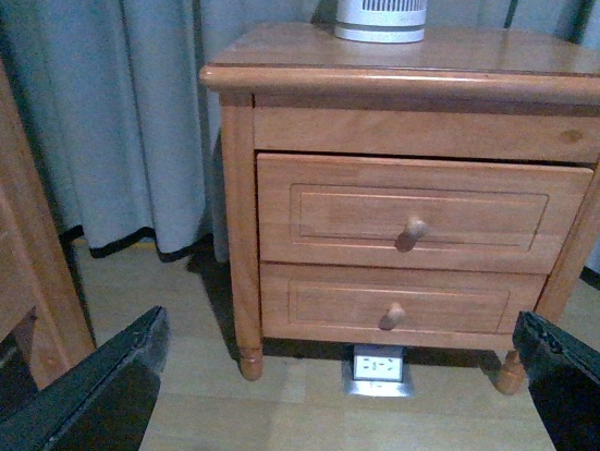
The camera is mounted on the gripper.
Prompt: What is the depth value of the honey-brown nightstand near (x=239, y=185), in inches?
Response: 18.4in

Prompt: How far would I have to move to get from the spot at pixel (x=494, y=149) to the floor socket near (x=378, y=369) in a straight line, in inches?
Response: 16.1in

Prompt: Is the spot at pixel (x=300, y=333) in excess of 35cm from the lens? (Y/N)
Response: Y

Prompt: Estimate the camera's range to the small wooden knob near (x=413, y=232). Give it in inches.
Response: 19.0in

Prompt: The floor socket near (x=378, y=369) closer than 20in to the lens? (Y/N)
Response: N

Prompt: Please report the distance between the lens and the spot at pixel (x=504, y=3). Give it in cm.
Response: 71.1cm

